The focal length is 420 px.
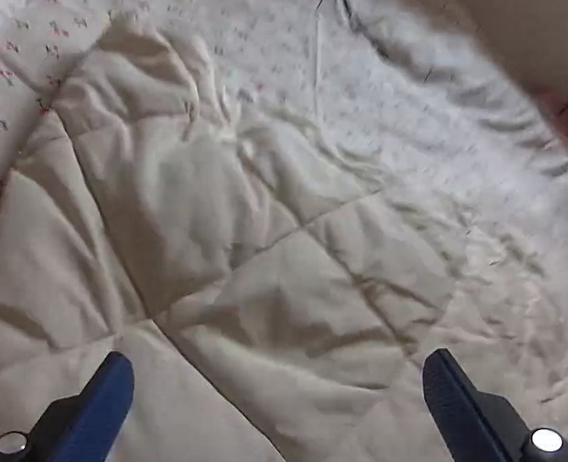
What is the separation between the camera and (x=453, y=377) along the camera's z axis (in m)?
0.094

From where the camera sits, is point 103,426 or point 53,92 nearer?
point 103,426

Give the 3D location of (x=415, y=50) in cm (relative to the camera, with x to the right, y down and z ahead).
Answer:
(22.7, -31.2, 65.3)

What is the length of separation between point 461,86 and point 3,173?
0.741 metres

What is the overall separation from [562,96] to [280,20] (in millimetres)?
1130

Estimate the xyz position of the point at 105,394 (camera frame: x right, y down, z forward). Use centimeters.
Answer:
(-4.3, 3.9, 8.9)

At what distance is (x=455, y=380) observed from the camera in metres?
0.093

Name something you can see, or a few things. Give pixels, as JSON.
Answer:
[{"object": "cream quilt", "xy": [247, 227]}]

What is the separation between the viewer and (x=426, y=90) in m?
0.644

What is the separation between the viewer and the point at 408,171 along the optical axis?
478 mm

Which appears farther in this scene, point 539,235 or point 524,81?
point 524,81

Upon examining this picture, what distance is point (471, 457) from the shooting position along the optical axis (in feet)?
0.254

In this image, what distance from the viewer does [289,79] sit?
0.436 meters

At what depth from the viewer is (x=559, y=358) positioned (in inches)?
17.25

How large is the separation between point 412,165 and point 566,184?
63.0cm

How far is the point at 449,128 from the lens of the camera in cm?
61.0

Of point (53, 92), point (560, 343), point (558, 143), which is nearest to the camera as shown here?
point (53, 92)

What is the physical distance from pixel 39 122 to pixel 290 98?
25.7cm
